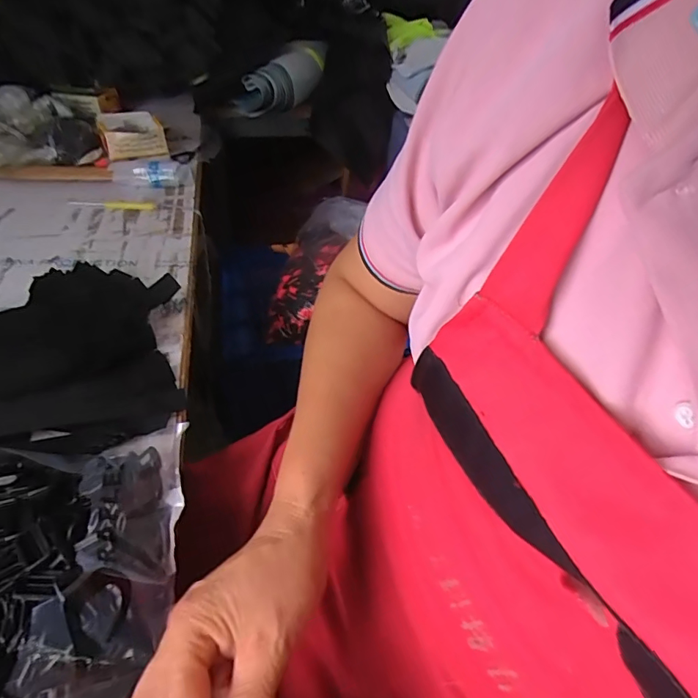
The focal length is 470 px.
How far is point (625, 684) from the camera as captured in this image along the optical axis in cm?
20.5

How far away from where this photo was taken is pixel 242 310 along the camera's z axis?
830mm

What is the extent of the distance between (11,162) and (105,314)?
1.378ft

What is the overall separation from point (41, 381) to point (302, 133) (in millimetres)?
904

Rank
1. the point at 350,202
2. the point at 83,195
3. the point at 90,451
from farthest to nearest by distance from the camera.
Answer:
the point at 350,202 → the point at 83,195 → the point at 90,451

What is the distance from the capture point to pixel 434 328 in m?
0.247

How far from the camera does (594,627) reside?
0.696 feet

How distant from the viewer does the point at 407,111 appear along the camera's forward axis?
1.054 meters

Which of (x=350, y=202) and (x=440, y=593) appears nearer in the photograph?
(x=440, y=593)

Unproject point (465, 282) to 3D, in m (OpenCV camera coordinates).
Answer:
(0.055, -0.032, 0.226)

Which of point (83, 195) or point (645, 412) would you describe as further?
point (83, 195)

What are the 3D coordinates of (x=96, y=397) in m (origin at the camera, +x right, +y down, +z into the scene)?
(-0.230, 0.044, 0.433)

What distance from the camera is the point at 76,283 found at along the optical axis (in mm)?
509

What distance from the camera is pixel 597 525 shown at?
18.2cm

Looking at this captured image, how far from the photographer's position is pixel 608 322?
188mm

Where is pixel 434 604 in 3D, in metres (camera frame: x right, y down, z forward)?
(0.048, 0.144, 0.268)

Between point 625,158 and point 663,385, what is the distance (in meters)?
0.091

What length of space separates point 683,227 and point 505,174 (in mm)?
77

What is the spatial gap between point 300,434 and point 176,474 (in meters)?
0.131

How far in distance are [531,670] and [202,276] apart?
648 mm

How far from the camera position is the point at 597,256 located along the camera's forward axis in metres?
0.192

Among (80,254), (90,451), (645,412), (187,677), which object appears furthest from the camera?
(80,254)

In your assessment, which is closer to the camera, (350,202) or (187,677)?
(187,677)
